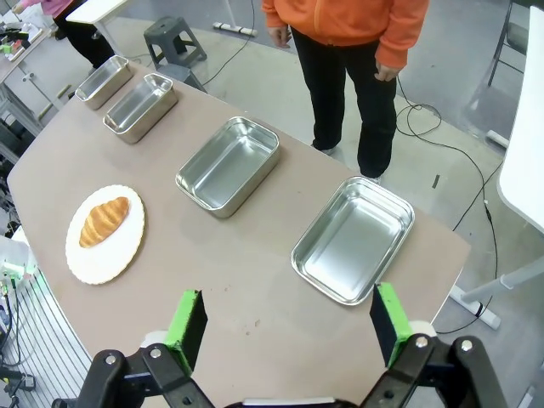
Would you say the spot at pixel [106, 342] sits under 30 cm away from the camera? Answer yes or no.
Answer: No
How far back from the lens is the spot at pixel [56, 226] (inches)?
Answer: 24.9 in
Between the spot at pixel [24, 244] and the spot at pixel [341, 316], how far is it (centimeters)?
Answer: 102.3 cm
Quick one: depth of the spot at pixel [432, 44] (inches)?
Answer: 73.5 in
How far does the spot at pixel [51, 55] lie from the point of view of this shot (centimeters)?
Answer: 306.6 cm
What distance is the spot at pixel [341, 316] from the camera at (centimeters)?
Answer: 44.3 cm
